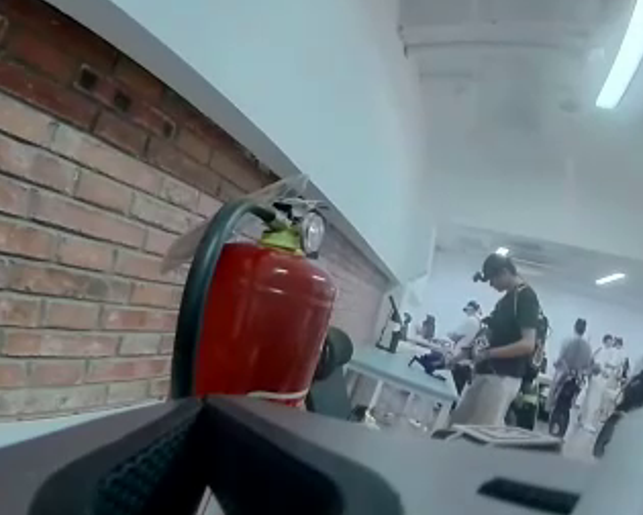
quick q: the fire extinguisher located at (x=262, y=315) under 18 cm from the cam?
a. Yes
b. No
b
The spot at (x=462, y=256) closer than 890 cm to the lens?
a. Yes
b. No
a
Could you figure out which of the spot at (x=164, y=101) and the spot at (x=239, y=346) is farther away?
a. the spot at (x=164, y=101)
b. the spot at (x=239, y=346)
a
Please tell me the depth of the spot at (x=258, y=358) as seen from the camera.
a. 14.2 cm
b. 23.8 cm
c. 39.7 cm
b
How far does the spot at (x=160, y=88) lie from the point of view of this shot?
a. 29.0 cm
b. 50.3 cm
b
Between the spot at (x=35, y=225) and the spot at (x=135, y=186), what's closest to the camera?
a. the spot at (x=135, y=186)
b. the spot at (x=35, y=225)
b
